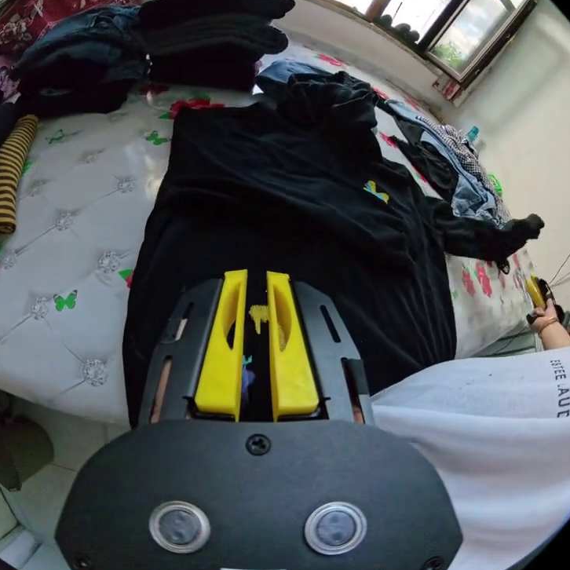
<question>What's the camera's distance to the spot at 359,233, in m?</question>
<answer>It's 0.325m away.</answer>
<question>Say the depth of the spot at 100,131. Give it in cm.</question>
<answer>Roughly 26.0cm.</answer>
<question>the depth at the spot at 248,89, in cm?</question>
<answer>43.3cm.</answer>
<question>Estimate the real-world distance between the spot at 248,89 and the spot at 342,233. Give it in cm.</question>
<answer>Approximately 47.8cm.</answer>
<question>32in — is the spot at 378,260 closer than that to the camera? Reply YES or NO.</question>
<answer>YES.</answer>
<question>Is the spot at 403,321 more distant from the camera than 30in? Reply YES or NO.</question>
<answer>NO.</answer>
